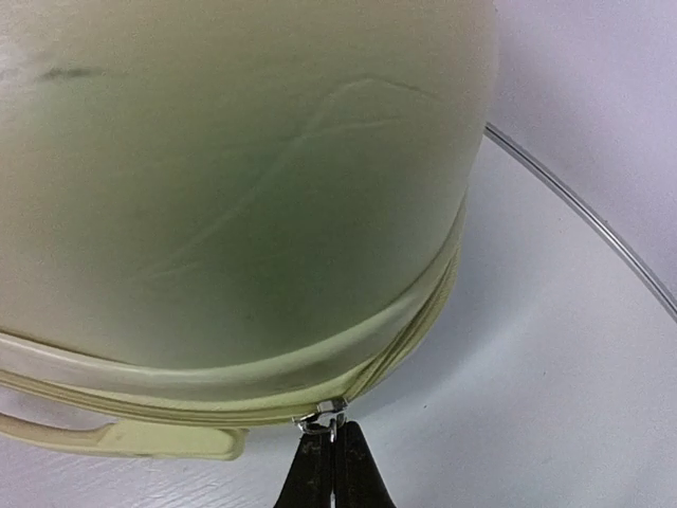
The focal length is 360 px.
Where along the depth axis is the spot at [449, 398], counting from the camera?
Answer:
203mm
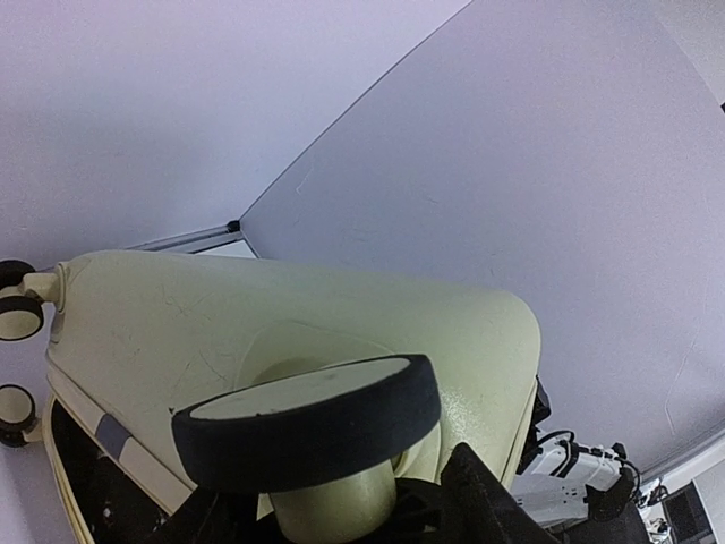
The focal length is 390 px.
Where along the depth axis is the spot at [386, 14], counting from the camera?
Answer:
511mm
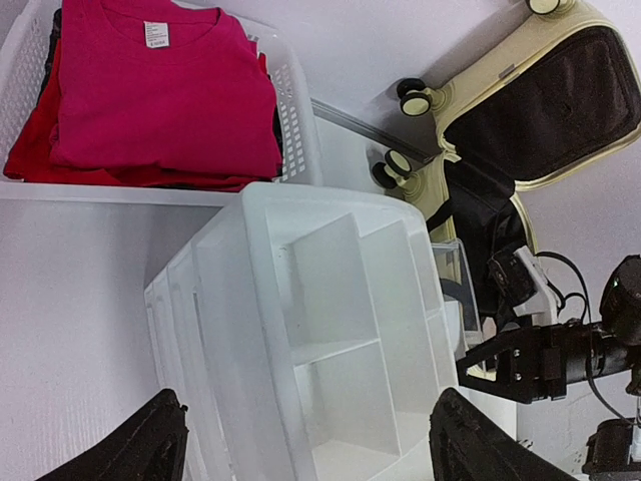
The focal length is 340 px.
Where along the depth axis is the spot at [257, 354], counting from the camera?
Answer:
121mm
